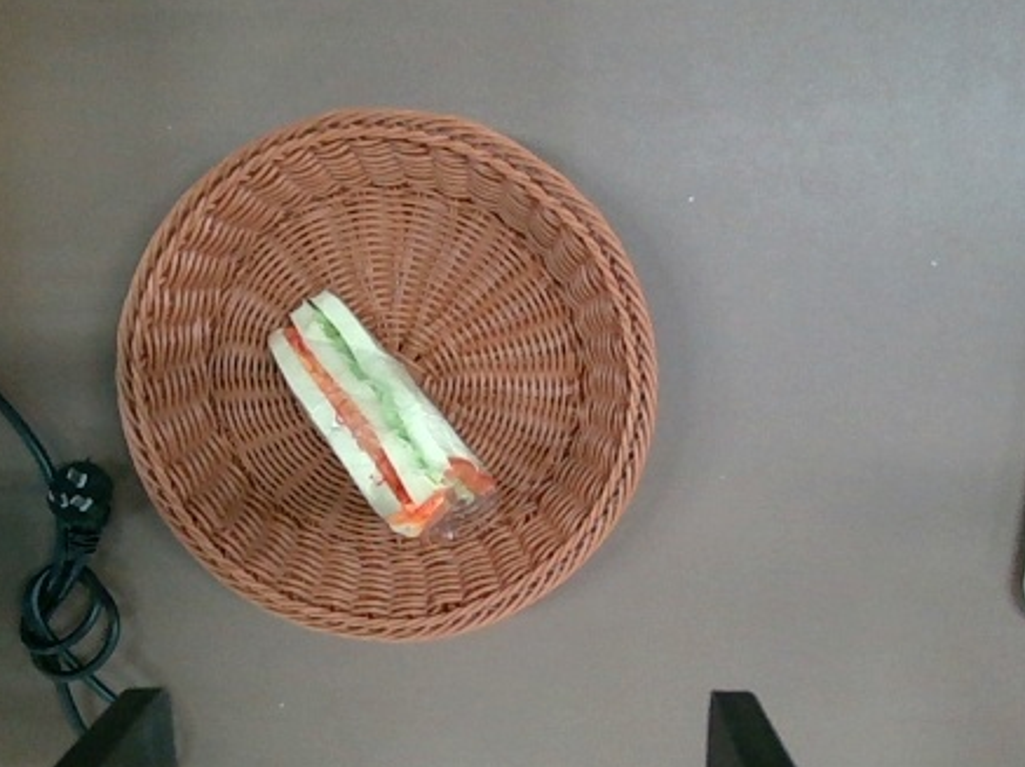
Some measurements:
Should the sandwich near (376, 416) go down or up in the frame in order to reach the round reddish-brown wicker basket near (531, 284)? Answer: up
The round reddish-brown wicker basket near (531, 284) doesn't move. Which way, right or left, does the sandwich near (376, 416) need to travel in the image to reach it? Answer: right
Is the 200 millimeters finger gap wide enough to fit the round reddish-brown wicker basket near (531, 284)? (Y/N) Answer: N
